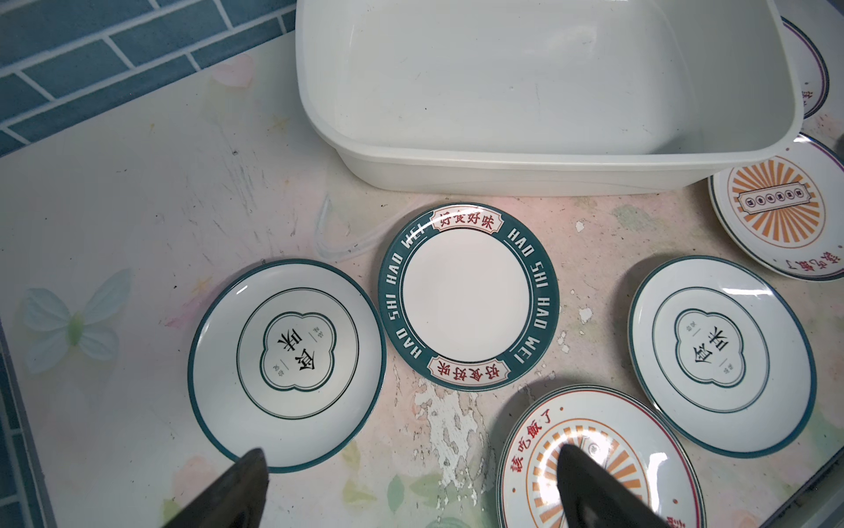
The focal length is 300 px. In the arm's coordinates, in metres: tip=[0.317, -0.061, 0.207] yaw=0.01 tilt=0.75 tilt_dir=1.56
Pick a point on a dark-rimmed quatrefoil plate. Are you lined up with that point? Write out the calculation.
Dark-rimmed quatrefoil plate: at (288, 363)
Where the gripper would land if it went straight down: (402, 406)
Offset right in the image ≈ -0.110 m
Offset up in the image ≈ 0.038 m
Image right, in the arm's axes = (cos(yaw), sin(yaw)) = (cos(0.01), sin(0.01)) = (1.000, 0.010)
Image up, in the arm's axes = (-sin(yaw), cos(yaw)) = (-0.010, 1.000)
Move = offset right × image right + offset up × image up = -0.110 × (1.000, 0.010) + 0.038 × (-0.010, 1.000) = (-0.110, 0.037) m
Goal = tip + move = (0.317, -0.061) + (-0.110, 0.037) = (0.207, -0.024) m
Length of the move = √((-0.110)² + 0.037²) = 0.116 m
Lined up (within 0.02 m)? 0.116 ≥ 0.02, so no
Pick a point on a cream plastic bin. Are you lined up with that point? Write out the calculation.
Cream plastic bin: at (547, 91)
Where the gripper would land if it went straight down: (402, 406)
Offset right in the image ≈ 0.178 m
Offset up in the image ≈ 0.341 m
Image right, in the arm's axes = (cos(yaw), sin(yaw)) = (cos(0.01), sin(0.01)) = (1.000, 0.010)
Image up, in the arm's axes = (-sin(yaw), cos(yaw)) = (-0.010, 1.000)
Move = offset right × image right + offset up × image up = 0.178 × (1.000, 0.010) + 0.341 × (-0.010, 1.000) = (0.175, 0.343) m
Goal = tip + move = (0.317, -0.061) + (0.175, 0.343) = (0.492, 0.282) m
Length of the move = √(0.175² + 0.343²) = 0.385 m
Lined up (within 0.02 m)? 0.385 ≥ 0.02, so no
